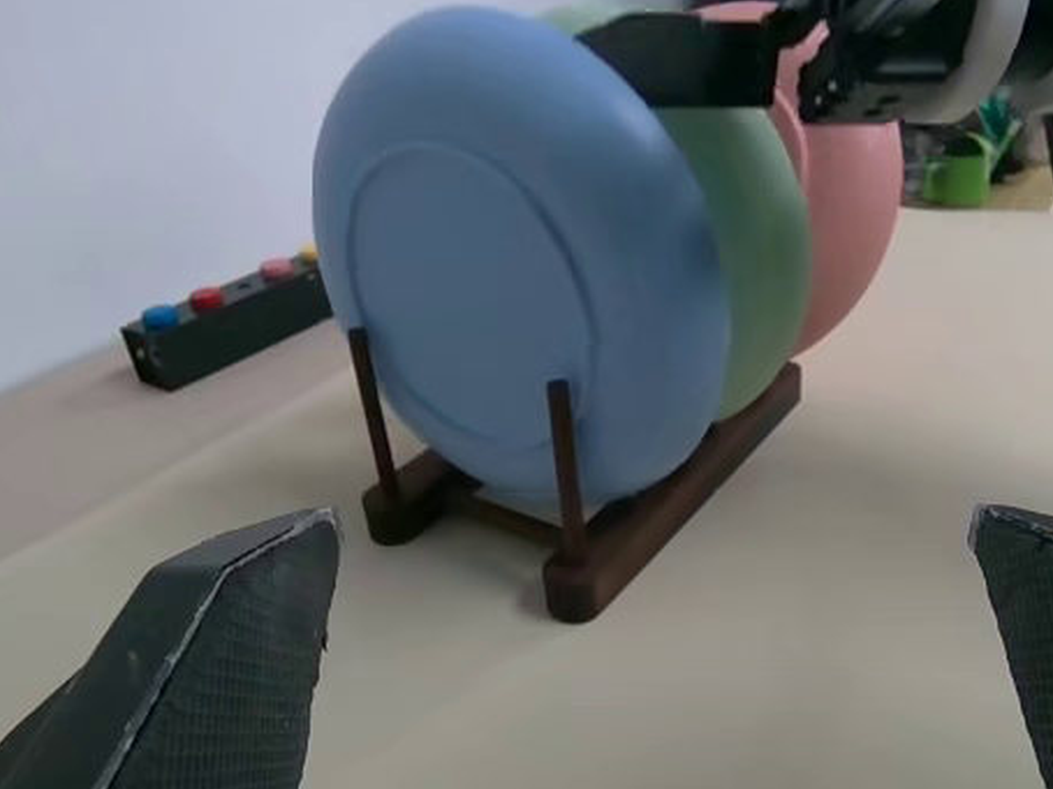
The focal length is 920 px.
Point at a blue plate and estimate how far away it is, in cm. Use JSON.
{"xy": [512, 225], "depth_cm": 29.5}
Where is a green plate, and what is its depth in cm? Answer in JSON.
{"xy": [734, 149], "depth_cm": 32.6}
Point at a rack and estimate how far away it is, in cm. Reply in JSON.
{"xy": [600, 549], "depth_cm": 35.8}
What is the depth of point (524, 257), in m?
0.299
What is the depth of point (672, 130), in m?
0.326
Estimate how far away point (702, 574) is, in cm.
36.9
